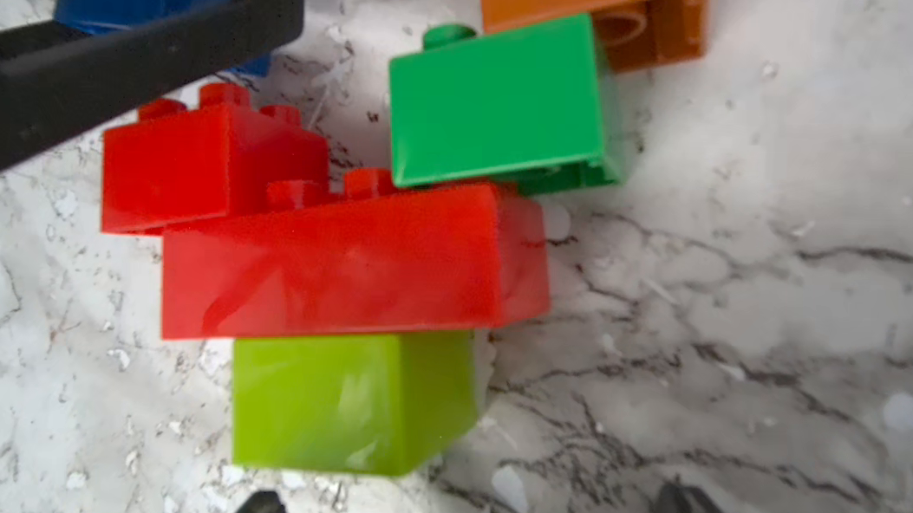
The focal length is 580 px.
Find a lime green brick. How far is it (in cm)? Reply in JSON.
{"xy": [351, 400], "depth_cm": 8.9}
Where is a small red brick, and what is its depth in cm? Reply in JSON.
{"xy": [199, 166], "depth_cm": 9.9}
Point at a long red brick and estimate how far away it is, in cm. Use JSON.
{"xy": [351, 262], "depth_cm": 9.0}
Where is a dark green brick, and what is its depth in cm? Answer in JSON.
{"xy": [496, 112], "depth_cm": 8.4}
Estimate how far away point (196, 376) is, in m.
0.14
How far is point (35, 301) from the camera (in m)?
0.16
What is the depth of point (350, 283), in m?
0.09
